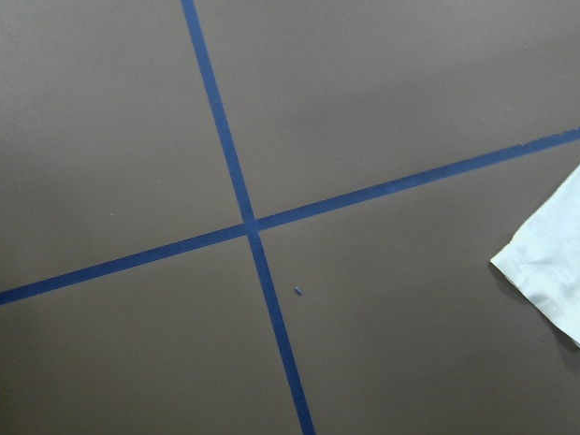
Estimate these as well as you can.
What's the depth to the surface at x=138, y=381 in millimeters? Answer in JSON. Answer: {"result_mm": 351}
I need to know if the surface at x=384, y=257 is closer than 600 mm to the camera. Answer in JSON. Answer: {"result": true}
how far away is the surface at x=18, y=106 from the surface at x=49, y=177
Report lengths in millimeters. Answer in JSON. Answer: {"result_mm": 63}
what is distance of the surface at x=253, y=220 to the camera
Report lengths in millimeters. Answer in JSON. Answer: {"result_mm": 354}
Checking: how far is the surface at x=50, y=282 from my camera right now in millimeters? Answer in JSON. Answer: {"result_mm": 350}
Range to the surface at x=83, y=21 in millimeters? Answer in JSON. Answer: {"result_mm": 353}
please estimate depth for the surface at x=18, y=106
Report lengths in millimeters. Answer in JSON. Answer: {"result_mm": 351}
Need depth of the surface at x=49, y=177 from the camera. Report lengths in millimeters. Answer in JSON. Answer: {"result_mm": 351}
